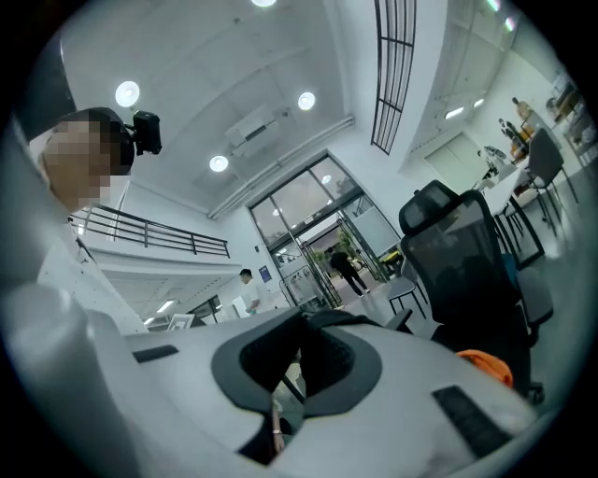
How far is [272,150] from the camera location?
4.747 metres

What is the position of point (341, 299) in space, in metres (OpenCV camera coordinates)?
(1.313, 2.038, 4.222)

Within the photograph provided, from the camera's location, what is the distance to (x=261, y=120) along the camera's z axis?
9.734 ft

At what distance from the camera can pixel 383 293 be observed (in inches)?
110.15

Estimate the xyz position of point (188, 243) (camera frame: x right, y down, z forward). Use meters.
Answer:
(-2.969, 0.196, 3.171)

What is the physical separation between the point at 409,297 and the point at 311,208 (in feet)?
11.582

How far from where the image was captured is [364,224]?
12.696ft

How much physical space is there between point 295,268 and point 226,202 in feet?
10.669

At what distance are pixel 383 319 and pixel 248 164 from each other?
19.197 feet

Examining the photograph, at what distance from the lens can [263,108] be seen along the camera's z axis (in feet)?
9.690

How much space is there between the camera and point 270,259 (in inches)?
169.06

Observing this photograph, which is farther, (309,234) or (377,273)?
(309,234)

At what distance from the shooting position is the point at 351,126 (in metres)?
4.182

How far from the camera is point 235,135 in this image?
3.231m

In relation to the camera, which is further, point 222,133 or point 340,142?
point 340,142

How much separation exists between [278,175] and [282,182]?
332 millimetres
